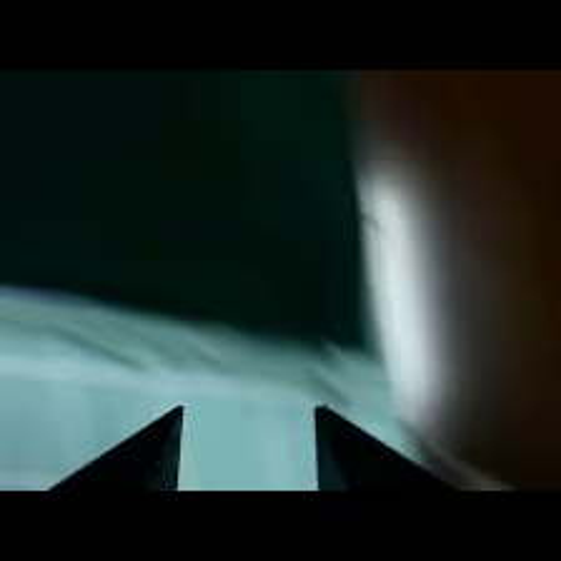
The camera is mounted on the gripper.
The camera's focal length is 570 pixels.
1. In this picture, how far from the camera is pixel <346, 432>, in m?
I'd say 0.168 m.
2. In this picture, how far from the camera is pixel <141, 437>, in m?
I'd say 0.163 m.
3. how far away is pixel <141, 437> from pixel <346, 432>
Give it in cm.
approx 6.0 cm
